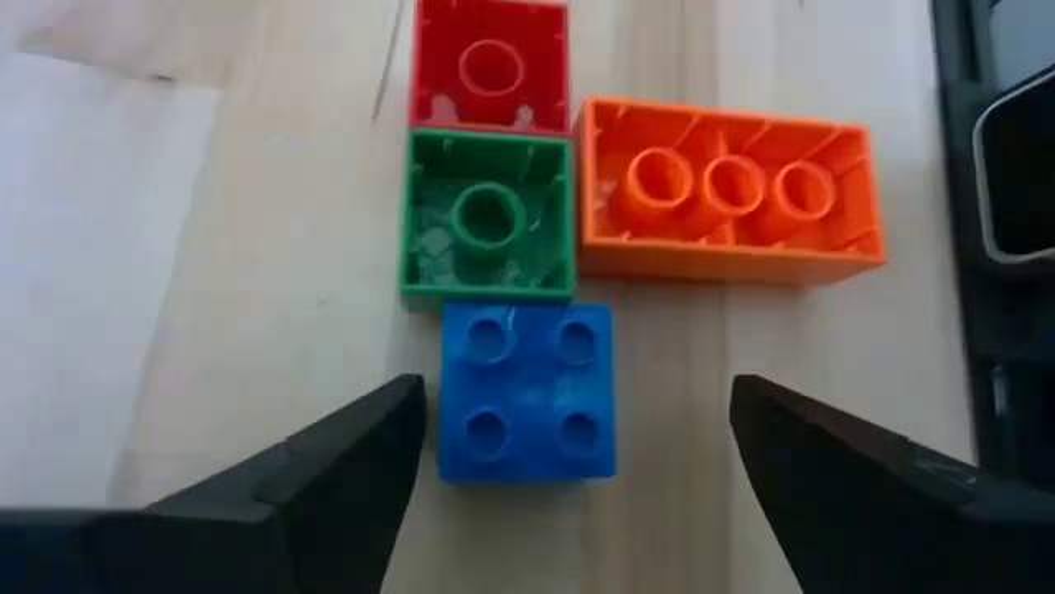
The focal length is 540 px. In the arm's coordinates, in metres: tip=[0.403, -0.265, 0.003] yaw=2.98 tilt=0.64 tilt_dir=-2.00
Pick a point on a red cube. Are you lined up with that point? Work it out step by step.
Red cube: at (488, 84)
Spot straight below the gripper: (581, 395)
Gap right in the image ≈ -0.022 m
Gap up in the image ≈ 0.061 m
Image right, in the arm's axes = (cos(yaw), sin(yaw)) = (cos(2.98), sin(2.98)) = (-0.987, 0.161)
Image up, in the arm's axes = (-sin(yaw), cos(yaw)) = (-0.161, -0.987)
Move = gap right × image right + gap up × image up = -0.022 × (-0.987, 0.161) + 0.061 × (-0.161, -0.987) = (0.012, -0.064) m
New position = tip + move = (0.403, -0.265) + (0.012, -0.064) = (0.415, -0.329) m
Distance to move = √(0.012² + (-0.064)²) = 0.065 m
Lined up (within 0.02 m)? 0.065 ≥ 0.02, so no
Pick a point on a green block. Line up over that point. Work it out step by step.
Green block: at (488, 223)
Spot straight below the gripper: (581, 395)
Gap right in the image ≈ -0.021 m
Gap up in the image ≈ 0.031 m
Image right, in the arm's axes = (cos(yaw), sin(yaw)) = (cos(2.98), sin(2.98)) = (-0.987, 0.161)
Image up, in the arm's axes = (-sin(yaw), cos(yaw)) = (-0.161, -0.987)
Move = gap right × image right + gap up × image up = -0.021 × (-0.987, 0.161) + 0.031 × (-0.161, -0.987) = (0.016, -0.034) m
New position = tip + move = (0.403, -0.265) + (0.016, -0.034) = (0.419, -0.299) m
Distance to move = √(0.016² + (-0.034)²) = 0.038 m
Lined up before moving (within 0.02 m)? 0.038 ≥ 0.02, so no
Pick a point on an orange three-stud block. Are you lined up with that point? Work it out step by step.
Orange three-stud block: at (727, 197)
Spot straight below the gripper: (581, 395)
Gap right in the image ≈ 0.030 m
Gap up in the image ≈ 0.041 m
Image right, in the arm's axes = (cos(yaw), sin(yaw)) = (cos(2.98), sin(2.98)) = (-0.987, 0.161)
Image up, in the arm's axes = (-sin(yaw), cos(yaw)) = (-0.161, -0.987)
Move = gap right × image right + gap up × image up = 0.030 × (-0.987, 0.161) + 0.041 × (-0.161, -0.987) = (-0.036, -0.036) m
New position = tip + move = (0.403, -0.265) + (-0.036, -0.036) = (0.367, -0.301) m
Distance to move = √((-0.036)² + (-0.036)²) = 0.051 m
Lined up (within 0.02 m)? 0.051 ≥ 0.02, so no
